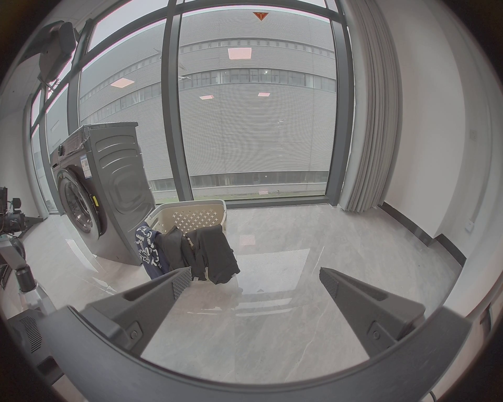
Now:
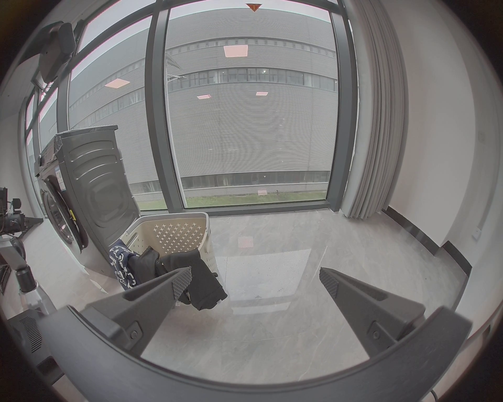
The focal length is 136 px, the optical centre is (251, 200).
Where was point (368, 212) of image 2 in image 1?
[363, 206]
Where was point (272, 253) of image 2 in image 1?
[276, 239]
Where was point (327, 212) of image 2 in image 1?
[326, 206]
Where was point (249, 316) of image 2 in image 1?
[259, 291]
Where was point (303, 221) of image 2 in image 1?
[304, 213]
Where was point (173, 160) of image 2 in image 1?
[185, 158]
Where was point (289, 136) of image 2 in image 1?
[292, 137]
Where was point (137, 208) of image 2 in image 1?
[153, 201]
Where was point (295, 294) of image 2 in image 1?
[298, 273]
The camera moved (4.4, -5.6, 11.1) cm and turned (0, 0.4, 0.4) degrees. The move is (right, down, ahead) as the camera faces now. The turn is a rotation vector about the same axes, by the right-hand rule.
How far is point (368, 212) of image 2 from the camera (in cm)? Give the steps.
Match in image 1: (363, 206)
Lens distortion: too large to triangulate
Estimated depth ≈ 97.1 cm
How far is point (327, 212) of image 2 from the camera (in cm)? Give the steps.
Match in image 1: (326, 206)
Lens distortion: too large to triangulate
Estimated depth ≈ 118.9 cm
